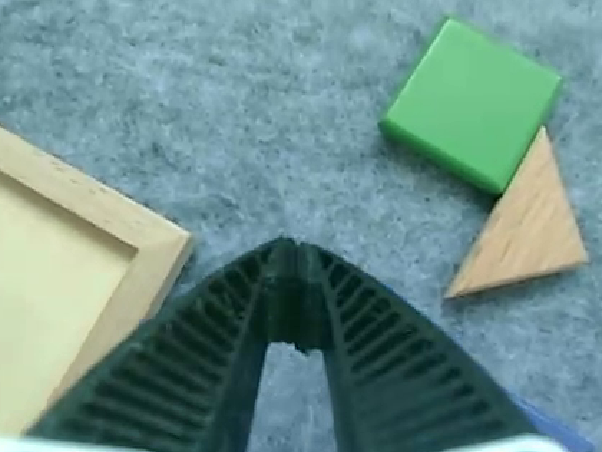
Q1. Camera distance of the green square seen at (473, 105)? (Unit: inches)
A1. 6.5 inches

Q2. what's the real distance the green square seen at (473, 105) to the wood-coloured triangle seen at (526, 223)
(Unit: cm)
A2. 3.2 centimetres

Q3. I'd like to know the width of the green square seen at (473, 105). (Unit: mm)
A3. 34 millimetres

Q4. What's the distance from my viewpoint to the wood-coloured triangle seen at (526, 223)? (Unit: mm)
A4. 156 millimetres

